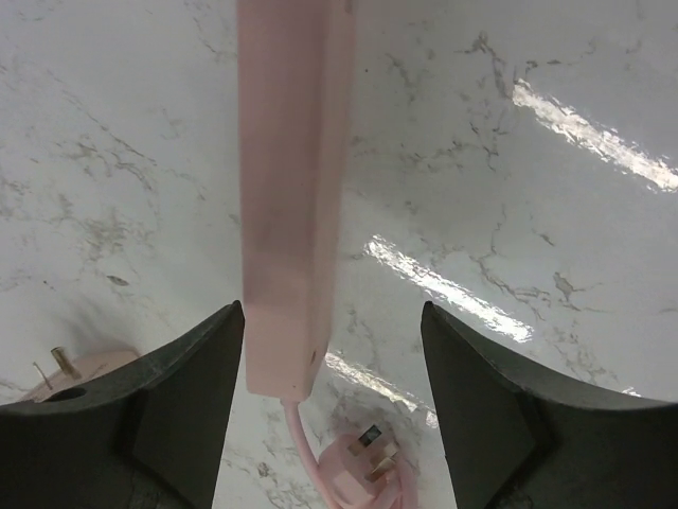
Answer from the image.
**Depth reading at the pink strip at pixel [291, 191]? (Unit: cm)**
13.6 centimeters

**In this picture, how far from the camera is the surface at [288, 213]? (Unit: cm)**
14.0 centimeters

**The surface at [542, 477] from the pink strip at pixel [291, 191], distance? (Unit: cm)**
10.3 centimeters

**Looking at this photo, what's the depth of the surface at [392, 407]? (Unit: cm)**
21.8 centimeters

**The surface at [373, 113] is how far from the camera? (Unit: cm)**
16.0 centimeters

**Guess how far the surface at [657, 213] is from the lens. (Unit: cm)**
14.7 centimeters

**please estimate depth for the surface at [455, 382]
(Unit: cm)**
10.7 centimeters

